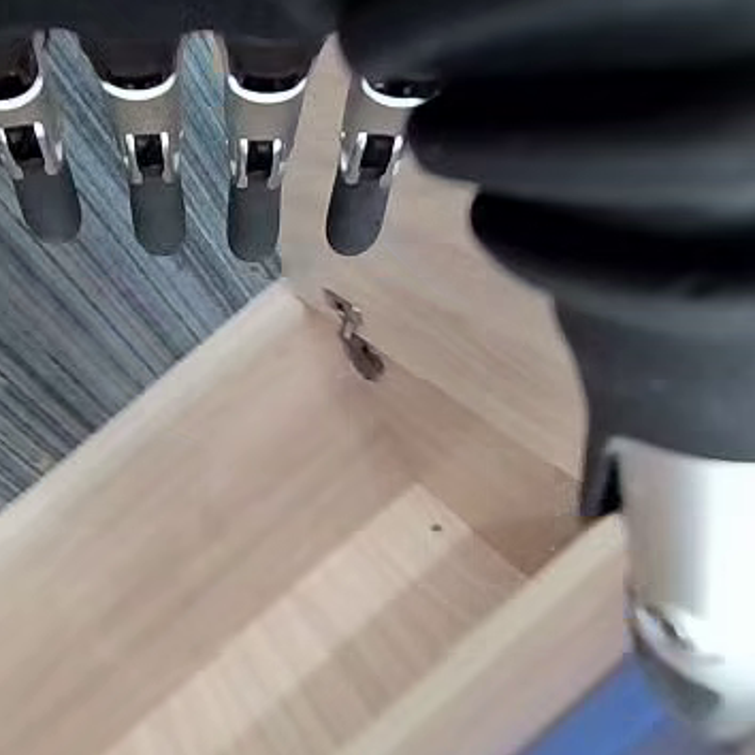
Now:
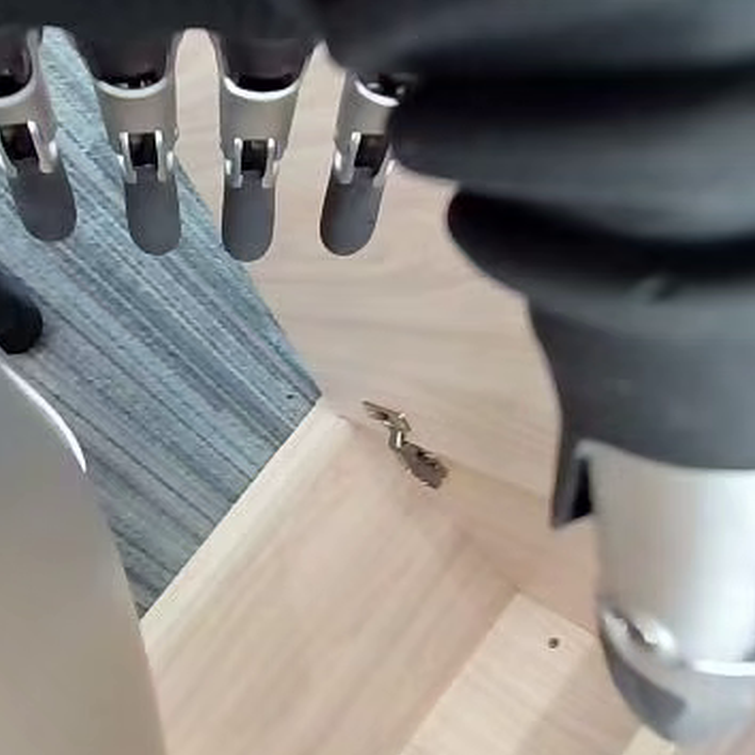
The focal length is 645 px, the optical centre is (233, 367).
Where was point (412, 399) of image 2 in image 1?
[369, 296]
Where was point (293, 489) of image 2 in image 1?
[237, 358]
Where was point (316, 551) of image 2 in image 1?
[247, 418]
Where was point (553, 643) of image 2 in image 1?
[435, 528]
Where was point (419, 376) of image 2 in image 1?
[382, 275]
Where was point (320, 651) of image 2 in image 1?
[233, 505]
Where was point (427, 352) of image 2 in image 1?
[397, 254]
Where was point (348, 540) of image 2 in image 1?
[278, 413]
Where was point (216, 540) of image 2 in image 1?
[155, 392]
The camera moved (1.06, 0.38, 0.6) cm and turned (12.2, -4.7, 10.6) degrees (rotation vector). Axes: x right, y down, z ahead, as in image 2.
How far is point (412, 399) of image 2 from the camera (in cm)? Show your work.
Same point in image 1: (369, 296)
Lens distortion: small
Without the rotation = (369, 296) rotated by (-12.2, 4.7, -10.6) degrees = (421, 404)
Shift in x = 421 - 412 = 9 px, too small to triangulate
Depth by eye ≈ 51.1 cm
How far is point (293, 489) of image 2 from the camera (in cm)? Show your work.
Same point in image 1: (237, 358)
Lens distortion: small
Without the rotation = (237, 358) rotated by (-12.2, 4.7, -10.6) degrees = (302, 491)
Shift in x = 302 - 293 = 9 px, too small to triangulate
Depth by eye ≈ 67.5 cm
